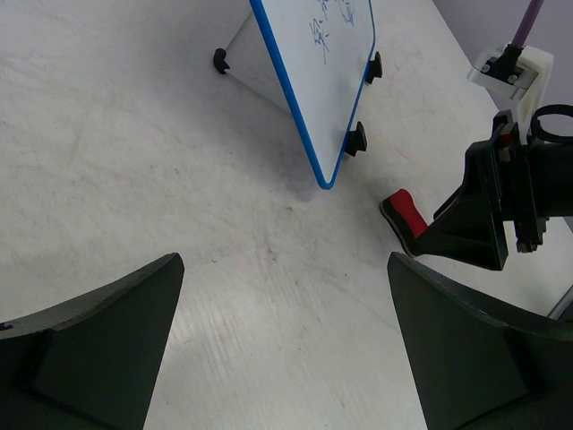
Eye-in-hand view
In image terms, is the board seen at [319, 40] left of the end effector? no
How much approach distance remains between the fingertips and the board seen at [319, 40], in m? 0.214 m
